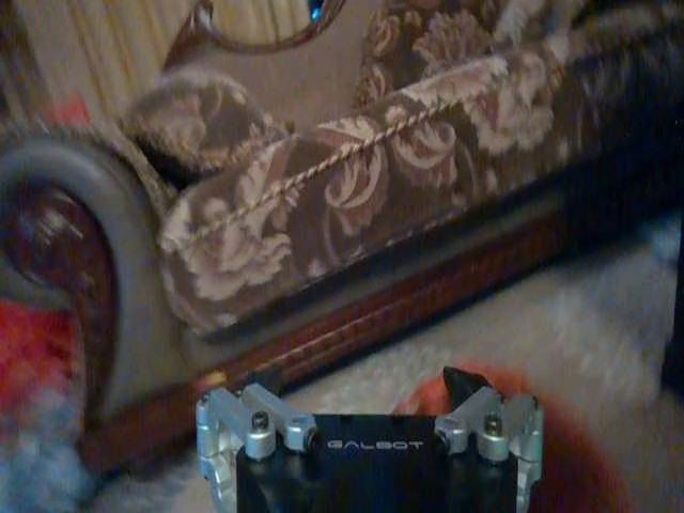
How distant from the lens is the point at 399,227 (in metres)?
0.715

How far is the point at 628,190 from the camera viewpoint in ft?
3.104

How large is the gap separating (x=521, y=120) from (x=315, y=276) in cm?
50.1

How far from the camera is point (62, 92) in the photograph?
1.822m

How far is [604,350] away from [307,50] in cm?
133.5

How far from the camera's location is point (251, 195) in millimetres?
666

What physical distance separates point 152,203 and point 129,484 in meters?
0.520

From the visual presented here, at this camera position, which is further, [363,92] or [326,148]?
[363,92]

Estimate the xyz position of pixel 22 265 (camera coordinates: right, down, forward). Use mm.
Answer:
(-599, 7, 640)

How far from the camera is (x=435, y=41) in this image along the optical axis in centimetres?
128.0

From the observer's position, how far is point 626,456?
1.849ft

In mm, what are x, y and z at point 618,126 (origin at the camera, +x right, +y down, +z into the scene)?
(626, -232, 797)

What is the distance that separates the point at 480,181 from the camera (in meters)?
0.732

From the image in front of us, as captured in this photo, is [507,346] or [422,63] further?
[422,63]

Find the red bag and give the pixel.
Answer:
(561, 453)

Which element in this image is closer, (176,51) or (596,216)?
(596,216)

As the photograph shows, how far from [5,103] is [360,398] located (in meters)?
2.173

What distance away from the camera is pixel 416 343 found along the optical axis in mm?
937
